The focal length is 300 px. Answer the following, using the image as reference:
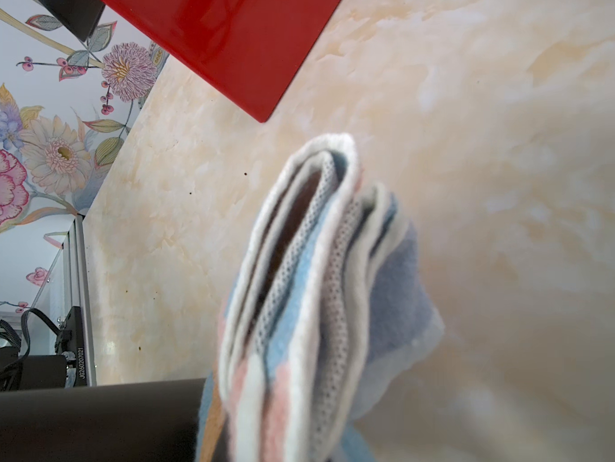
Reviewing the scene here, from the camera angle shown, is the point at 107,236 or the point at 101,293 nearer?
the point at 101,293

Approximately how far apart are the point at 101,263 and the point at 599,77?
0.520 m

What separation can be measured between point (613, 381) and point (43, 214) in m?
0.745

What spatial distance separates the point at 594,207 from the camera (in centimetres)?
12.8

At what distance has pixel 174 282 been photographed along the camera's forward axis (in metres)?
0.285

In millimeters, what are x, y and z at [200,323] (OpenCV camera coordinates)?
(-92, 73, 246)

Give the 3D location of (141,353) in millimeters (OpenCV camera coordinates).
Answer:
(-172, 119, 291)

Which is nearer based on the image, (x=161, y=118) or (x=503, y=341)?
(x=503, y=341)

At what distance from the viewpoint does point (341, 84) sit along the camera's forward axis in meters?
0.218

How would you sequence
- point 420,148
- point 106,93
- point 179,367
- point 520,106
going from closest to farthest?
point 520,106 < point 420,148 < point 179,367 < point 106,93

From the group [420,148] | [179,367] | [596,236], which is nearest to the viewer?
[596,236]

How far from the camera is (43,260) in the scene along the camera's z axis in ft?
1.859

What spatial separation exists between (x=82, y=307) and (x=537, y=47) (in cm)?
53.4

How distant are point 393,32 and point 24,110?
0.566 metres

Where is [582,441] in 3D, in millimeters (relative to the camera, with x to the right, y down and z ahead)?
(90, 65, 115)

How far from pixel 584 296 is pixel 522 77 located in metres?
0.092

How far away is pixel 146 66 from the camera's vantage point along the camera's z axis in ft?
1.630

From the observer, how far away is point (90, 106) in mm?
478

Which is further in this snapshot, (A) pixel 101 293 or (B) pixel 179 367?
(A) pixel 101 293

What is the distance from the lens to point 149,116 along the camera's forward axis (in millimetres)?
437

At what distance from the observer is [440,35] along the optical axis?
0.597ft

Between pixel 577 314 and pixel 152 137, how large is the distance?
0.459 meters

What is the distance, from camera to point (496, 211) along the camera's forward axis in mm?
145
